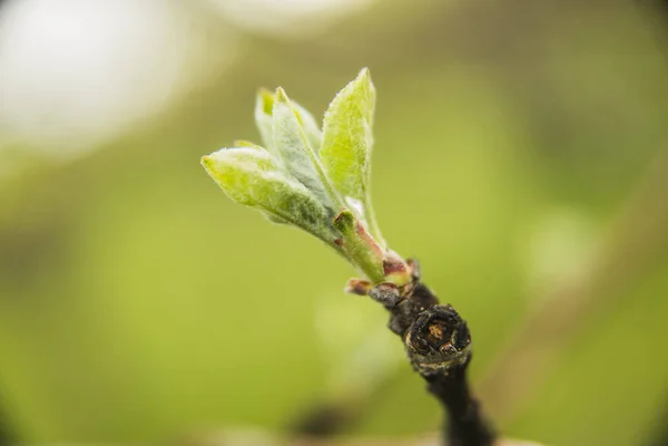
The true width of the unfurling leaf near [351, 147] is 0.005 m.
From the dark knot on branch near [438, 340] to the unfurling leaf near [351, 147] it is 0.021 m.
